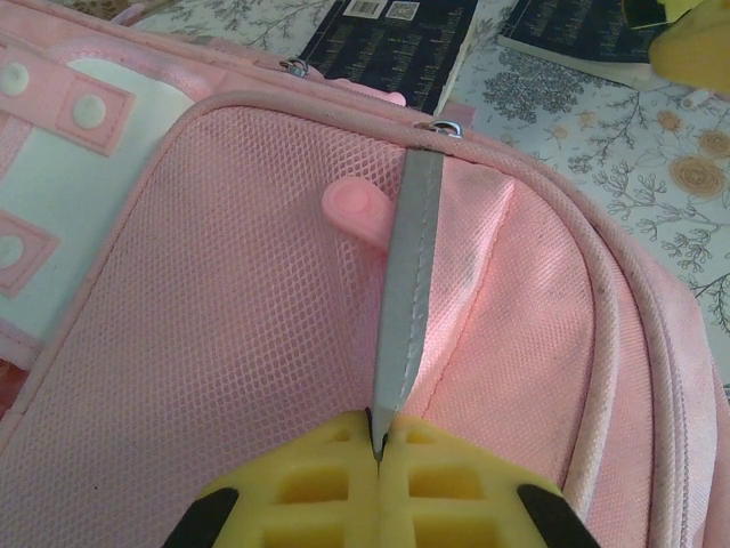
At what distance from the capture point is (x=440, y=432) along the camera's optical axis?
8.2cm

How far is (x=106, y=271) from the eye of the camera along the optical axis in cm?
13.5

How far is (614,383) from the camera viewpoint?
0.370ft

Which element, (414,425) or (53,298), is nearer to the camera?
(414,425)

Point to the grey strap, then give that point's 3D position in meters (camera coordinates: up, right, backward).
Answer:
(410,287), at (-0.003, 0.010, -0.104)

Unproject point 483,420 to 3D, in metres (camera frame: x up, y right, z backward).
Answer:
(-0.037, 0.029, -0.111)

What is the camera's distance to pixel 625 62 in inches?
14.22

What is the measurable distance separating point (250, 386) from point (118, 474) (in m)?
0.041

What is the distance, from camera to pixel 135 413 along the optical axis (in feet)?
0.390

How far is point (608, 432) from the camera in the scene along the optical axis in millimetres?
114

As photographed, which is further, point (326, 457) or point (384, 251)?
point (384, 251)

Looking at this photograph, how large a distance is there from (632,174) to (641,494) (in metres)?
0.286

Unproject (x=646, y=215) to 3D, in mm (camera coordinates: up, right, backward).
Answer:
(42, 198, -314)

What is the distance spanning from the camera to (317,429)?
8.3 cm

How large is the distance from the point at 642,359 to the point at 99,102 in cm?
19.3

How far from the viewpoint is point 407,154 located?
0.123 m

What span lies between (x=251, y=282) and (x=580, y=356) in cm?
9.1

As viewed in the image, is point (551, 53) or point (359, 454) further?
point (551, 53)
